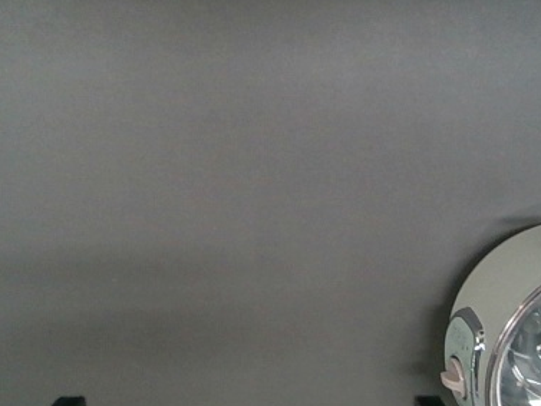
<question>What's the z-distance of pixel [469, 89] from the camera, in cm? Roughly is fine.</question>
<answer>About 56 cm from the camera.</answer>
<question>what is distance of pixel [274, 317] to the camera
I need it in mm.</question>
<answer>The camera is 604 mm from pixel [274, 317].</answer>
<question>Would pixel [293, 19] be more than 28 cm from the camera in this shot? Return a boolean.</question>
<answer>True</answer>
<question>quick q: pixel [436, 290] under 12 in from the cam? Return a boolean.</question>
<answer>False</answer>
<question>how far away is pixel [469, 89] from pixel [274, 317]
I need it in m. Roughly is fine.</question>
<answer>0.31 m or so.</answer>
